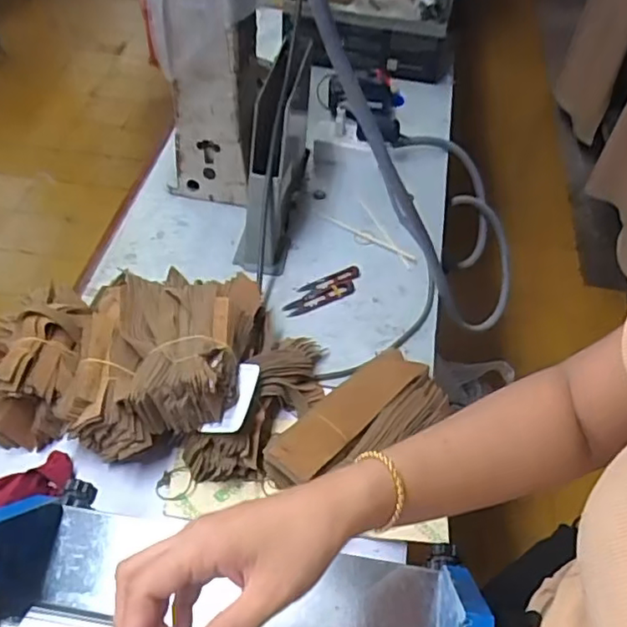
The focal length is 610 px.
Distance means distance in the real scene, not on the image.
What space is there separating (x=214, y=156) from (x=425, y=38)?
59.5 centimetres

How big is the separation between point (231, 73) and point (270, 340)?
371 millimetres

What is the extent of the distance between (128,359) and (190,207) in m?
0.394

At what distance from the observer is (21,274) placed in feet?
6.454

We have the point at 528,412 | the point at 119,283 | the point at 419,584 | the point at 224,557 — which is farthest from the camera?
the point at 119,283

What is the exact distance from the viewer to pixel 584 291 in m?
2.170

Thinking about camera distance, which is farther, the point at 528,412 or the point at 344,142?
the point at 344,142

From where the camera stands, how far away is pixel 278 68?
1.017 meters

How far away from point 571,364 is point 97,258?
2.361 ft

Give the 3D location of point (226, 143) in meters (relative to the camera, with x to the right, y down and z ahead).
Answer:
(-0.129, -0.242, 0.986)

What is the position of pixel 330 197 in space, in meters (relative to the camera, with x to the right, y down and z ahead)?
(0.029, -0.185, 1.095)

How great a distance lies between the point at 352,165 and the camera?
114.1 cm

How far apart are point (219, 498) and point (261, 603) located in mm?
404

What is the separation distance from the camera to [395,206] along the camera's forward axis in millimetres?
1092

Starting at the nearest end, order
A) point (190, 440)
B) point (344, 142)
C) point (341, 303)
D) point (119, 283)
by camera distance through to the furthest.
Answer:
point (190, 440), point (119, 283), point (341, 303), point (344, 142)

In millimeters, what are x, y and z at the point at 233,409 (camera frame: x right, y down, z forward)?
(-88, 108, 668)

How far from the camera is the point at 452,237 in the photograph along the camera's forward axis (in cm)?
116.8

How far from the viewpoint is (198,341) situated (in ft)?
2.217

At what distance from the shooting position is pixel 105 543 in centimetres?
48.7

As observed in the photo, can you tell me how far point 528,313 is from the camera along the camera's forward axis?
2191mm

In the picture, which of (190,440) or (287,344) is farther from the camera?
(287,344)

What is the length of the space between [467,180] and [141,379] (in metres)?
0.783
